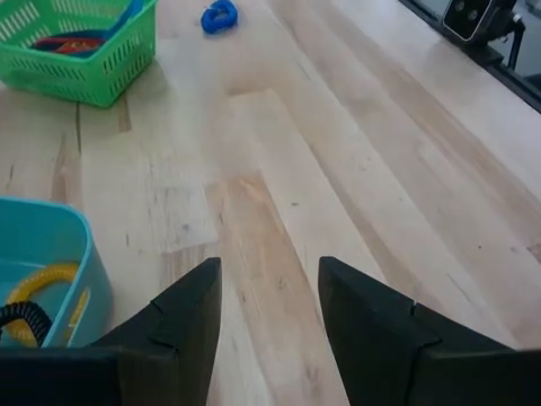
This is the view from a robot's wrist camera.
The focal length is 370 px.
Please determine how far apart the point at 34,149 and the point at 455,46 are. Measure in mm. Answer in a sentence.
I get 399 mm.
Please determine how far apart the point at 218,41 and the point at 364,323 are. Measure in mm. Answer in a sentence.
I get 370 mm.
Please determine how far apart the point at 173,318 and the point at 488,218 are. Measure in mm. Answer in a sentence.
I get 242 mm.
Need to know the nearer one: the point at 173,318 or the point at 34,149. Answer in a sentence.
The point at 173,318 is closer to the camera.
What's the depth of the point at 272,44 in this frame? Measure in mm. Answer in a sentence.
The camera is 378 mm from the point at 272,44.
i need the depth for the point at 364,323
Measure in mm. Tell me briefly.
Roughly 78 mm from the viewpoint.
What's the camera's distance to the point at 218,41? Measure in mm. Answer in a sentence.
The point at 218,41 sits about 382 mm away.
